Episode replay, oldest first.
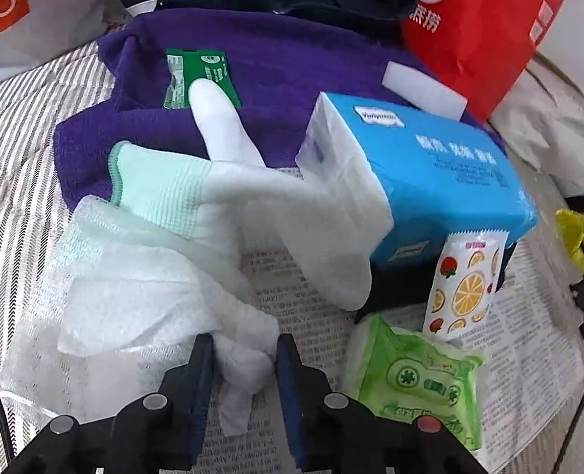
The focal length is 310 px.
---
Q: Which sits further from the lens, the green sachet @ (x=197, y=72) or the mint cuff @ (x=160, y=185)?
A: That would be the green sachet.
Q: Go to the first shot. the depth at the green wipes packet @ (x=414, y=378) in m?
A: The green wipes packet @ (x=414, y=378) sits about 0.106 meters away.
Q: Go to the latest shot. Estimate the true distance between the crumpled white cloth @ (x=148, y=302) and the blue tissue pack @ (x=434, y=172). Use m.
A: The distance is about 0.137 meters.
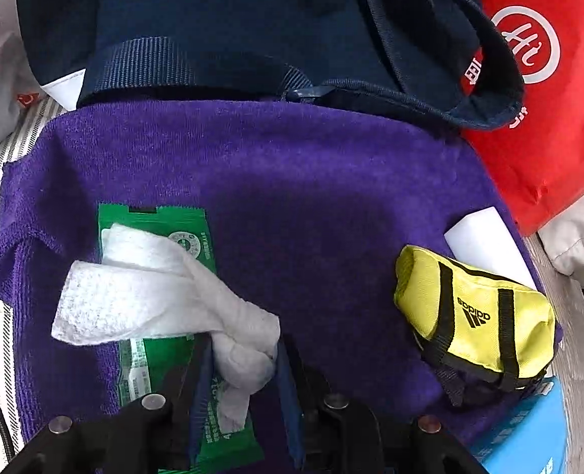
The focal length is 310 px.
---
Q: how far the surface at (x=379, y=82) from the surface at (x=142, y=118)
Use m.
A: About 0.180 meters apart.
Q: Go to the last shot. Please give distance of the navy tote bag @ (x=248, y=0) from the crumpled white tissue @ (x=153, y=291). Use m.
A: Close to 0.197 meters.
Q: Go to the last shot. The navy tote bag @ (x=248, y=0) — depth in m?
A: Around 0.167 meters.
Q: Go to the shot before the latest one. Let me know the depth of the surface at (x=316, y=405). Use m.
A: Roughly 0.075 meters.
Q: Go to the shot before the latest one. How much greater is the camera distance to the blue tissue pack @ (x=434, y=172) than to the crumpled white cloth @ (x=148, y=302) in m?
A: Just about 0.037 meters.
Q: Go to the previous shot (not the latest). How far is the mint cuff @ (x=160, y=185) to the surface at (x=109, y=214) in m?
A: Best guess: 0.024 meters.
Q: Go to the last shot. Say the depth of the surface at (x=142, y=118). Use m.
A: Looks like 0.138 meters.
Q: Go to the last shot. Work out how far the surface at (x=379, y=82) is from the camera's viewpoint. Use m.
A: Around 0.220 meters.
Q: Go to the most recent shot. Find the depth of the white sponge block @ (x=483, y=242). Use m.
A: 0.185 meters.
